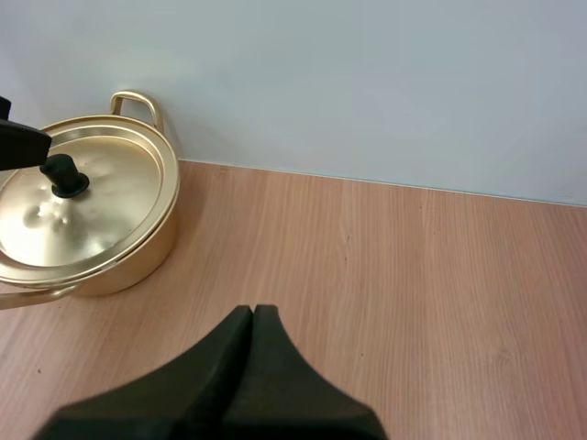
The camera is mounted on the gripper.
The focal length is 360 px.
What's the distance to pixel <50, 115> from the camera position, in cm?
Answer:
It's 37.4 centimeters away.
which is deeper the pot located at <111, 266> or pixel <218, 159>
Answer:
Pixel <218, 159>.
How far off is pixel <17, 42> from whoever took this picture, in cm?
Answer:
30.1 centimeters from the camera.
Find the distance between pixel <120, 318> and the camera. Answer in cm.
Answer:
30.2 centimeters or so.
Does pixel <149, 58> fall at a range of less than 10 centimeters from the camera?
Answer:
No
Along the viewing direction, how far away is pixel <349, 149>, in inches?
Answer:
Looks like 13.7 inches.
